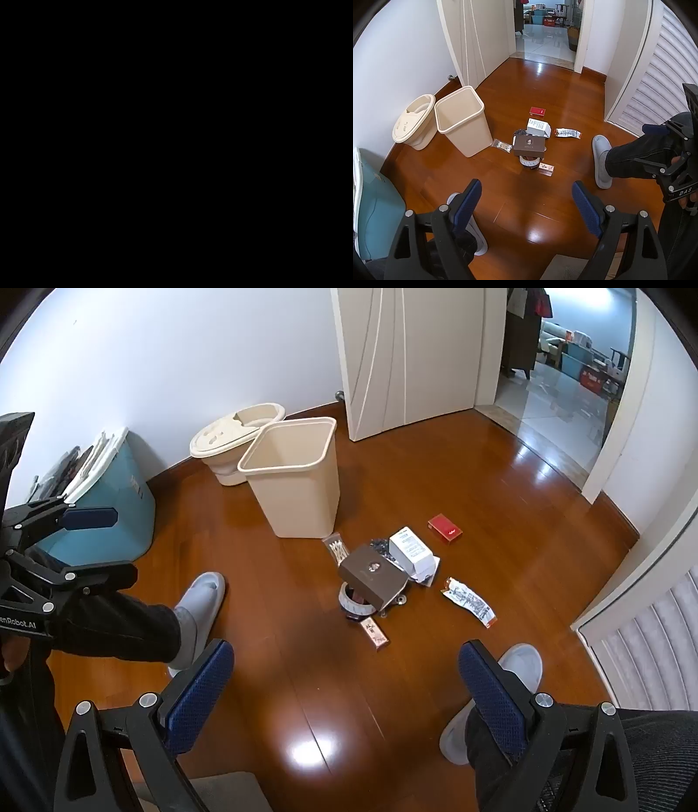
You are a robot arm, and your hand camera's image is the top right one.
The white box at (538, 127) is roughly 7.3cm across.
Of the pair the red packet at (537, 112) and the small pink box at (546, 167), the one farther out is the red packet.
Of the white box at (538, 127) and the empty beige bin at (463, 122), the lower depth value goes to the empty beige bin.
